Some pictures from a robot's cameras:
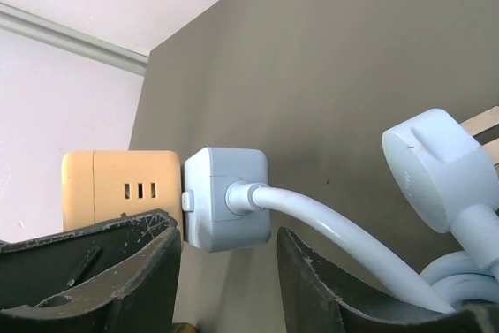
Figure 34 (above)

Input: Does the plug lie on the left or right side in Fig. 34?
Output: left
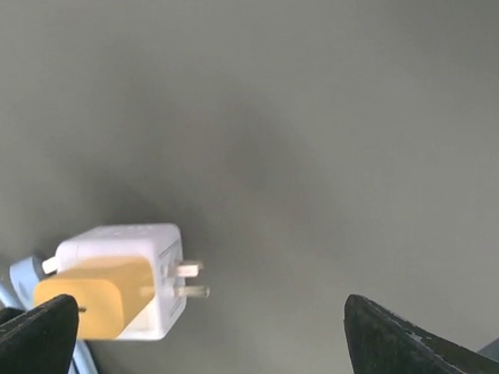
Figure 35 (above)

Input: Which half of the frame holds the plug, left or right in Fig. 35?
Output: left
